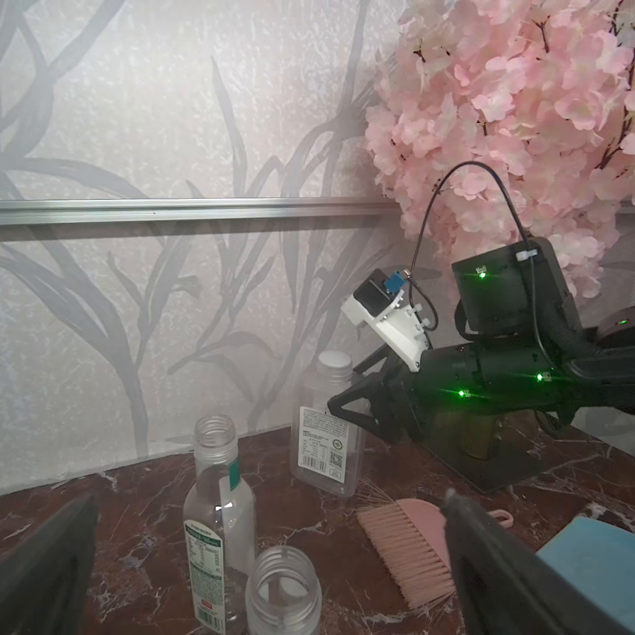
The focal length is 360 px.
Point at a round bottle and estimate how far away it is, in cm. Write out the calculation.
Location: (282, 589)
Edge pixels: (245, 590), (321, 590)
Size in the image = 321 - 245 = 76 px
Actual size ~ 4.3 cm
Distance = focal length * actual size / size in the image = 360 * 4.3 / 76 = 20.4 cm
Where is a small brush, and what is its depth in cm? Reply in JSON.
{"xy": [405, 525], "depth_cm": 45.8}
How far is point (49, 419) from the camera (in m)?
0.57
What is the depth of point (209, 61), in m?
0.54
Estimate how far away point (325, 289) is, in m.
0.70
